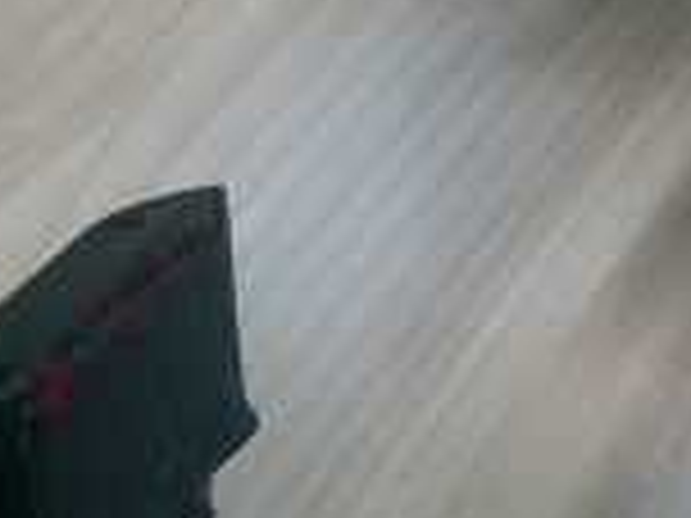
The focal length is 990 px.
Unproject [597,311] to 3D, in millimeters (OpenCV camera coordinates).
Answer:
(42, 9, 159)

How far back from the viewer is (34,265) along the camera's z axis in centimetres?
16.7

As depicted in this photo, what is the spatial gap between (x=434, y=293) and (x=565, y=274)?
2.3 centimetres

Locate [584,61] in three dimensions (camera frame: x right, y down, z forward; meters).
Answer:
(0.047, -0.039, 0.188)

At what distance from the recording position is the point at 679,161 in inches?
6.88

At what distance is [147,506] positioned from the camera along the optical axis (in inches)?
3.32

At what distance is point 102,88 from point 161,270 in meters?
0.108

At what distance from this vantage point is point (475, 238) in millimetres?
167

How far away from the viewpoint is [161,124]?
0.182 m

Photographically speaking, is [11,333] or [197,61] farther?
[197,61]

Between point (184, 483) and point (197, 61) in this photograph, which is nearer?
point (184, 483)

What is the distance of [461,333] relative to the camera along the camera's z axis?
158 mm

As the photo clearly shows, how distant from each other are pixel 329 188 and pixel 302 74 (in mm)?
26

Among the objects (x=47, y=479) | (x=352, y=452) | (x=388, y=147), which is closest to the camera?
(x=47, y=479)

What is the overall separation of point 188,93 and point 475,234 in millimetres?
59

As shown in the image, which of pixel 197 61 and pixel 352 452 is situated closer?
pixel 352 452

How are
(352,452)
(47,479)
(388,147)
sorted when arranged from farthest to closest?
(388,147) → (352,452) → (47,479)

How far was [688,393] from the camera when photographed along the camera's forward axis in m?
0.151

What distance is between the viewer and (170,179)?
0.176 metres

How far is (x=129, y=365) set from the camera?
0.081m

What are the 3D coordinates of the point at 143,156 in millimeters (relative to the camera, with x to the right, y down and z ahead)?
(-34, -18, 178)

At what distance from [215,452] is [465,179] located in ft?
0.294

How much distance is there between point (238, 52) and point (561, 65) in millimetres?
62
